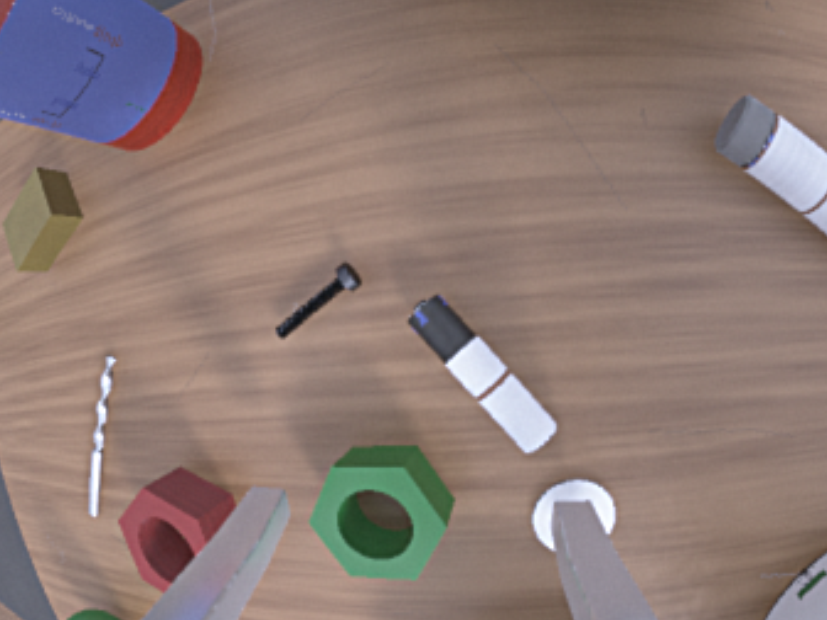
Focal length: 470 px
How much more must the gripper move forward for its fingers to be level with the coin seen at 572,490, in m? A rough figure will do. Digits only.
0.01

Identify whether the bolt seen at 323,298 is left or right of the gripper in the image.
left

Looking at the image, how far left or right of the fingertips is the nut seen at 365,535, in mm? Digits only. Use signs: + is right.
-16

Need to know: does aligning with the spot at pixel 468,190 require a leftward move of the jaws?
no

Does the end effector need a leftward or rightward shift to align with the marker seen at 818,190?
right

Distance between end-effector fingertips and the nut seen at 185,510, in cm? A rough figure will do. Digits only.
7

